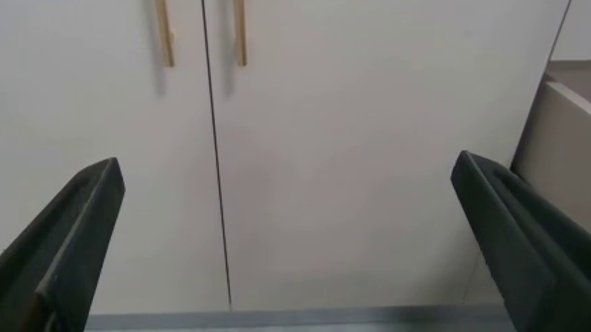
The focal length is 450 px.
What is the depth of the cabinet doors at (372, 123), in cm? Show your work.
Actual size ≈ 39.9 cm
Opposite edges: (216, 123), (523, 123)
Size in the image = 523 - 216 = 307 px
Depth = focal length * actual size / size in the image = 450 * 39.9 / 307 = 58.5 cm
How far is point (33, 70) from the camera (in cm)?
52.8
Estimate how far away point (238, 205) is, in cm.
65.9
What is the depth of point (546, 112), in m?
0.579
